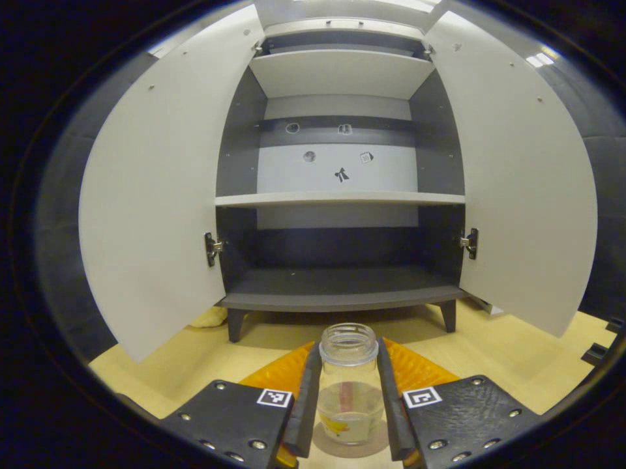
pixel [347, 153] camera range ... 597 mm
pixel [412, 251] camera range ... 601 mm
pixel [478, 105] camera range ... 215 mm
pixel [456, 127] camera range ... 315 mm
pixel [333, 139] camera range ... 594 mm
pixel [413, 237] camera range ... 594 mm
